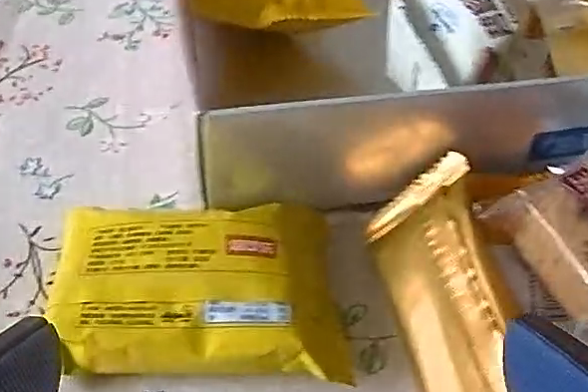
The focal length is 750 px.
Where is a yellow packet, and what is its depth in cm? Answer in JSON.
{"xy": [168, 291], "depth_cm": 20.0}
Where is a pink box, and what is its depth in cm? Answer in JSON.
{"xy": [301, 120], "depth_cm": 21.6}
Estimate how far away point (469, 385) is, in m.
0.182
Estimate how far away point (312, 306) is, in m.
0.204
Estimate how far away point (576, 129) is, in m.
0.239
